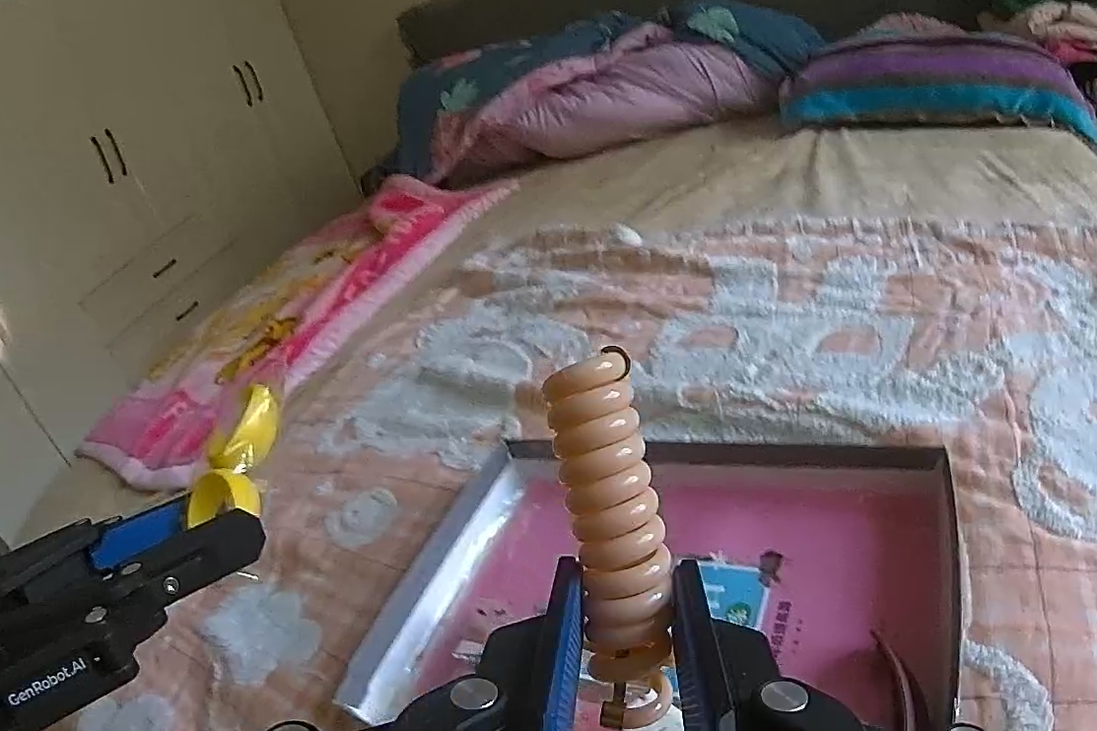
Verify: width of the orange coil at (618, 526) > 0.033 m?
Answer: No.
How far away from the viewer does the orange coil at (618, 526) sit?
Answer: 11.2 cm.
